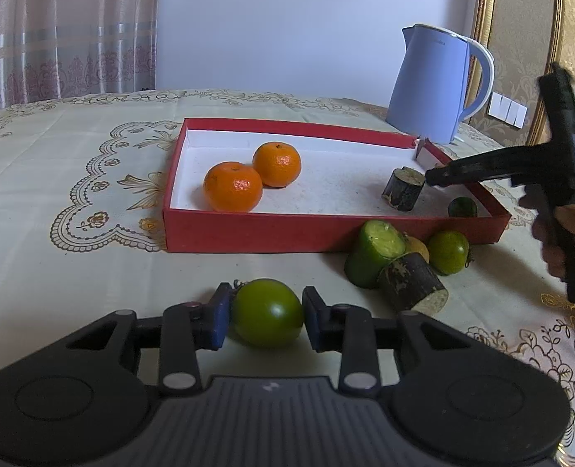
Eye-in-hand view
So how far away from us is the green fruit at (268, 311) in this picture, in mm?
The camera is separated from the green fruit at (268, 311) by 127 mm.
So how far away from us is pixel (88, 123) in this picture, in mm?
The camera is separated from pixel (88, 123) by 363 mm.
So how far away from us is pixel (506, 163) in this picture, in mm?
The camera is separated from pixel (506, 163) by 188 mm.
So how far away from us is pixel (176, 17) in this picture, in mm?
The camera is separated from pixel (176, 17) by 957 mm.
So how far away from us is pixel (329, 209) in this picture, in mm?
The camera is separated from pixel (329, 209) by 263 mm.
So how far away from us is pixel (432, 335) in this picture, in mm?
The camera is separated from pixel (432, 335) by 84 mm.
